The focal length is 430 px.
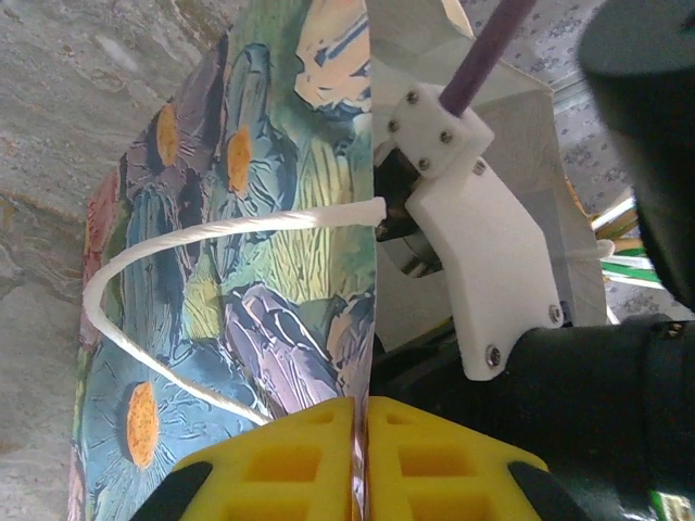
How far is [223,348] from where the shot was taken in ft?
0.473

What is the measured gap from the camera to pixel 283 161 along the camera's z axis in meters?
0.120

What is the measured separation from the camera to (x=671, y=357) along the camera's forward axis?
8.9 cm

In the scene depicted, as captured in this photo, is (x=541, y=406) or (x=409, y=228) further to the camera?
(x=409, y=228)

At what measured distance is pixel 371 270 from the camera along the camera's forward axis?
95 mm

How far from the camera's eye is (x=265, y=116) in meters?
0.127

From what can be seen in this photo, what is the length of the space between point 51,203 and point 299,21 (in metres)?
0.252

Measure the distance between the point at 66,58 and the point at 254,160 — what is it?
271 mm

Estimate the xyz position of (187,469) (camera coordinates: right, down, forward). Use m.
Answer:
(-0.024, 0.030, 0.062)

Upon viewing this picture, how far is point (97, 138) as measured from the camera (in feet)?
1.006

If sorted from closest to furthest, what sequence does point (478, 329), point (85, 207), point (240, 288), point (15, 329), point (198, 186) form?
1. point (478, 329)
2. point (240, 288)
3. point (198, 186)
4. point (15, 329)
5. point (85, 207)

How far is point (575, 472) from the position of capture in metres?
0.093

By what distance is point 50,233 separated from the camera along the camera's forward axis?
10.97 inches

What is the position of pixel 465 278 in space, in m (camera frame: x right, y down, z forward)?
(0.031, 0.005, 0.117)

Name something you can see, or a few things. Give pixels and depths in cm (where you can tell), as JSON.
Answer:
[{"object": "printed wall", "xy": [251, 261], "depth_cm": 12.9}, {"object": "white rope handle", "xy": [163, 244]}]

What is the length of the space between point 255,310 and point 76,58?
0.296 metres

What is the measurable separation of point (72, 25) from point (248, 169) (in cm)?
28.5

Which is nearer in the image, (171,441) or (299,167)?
(299,167)
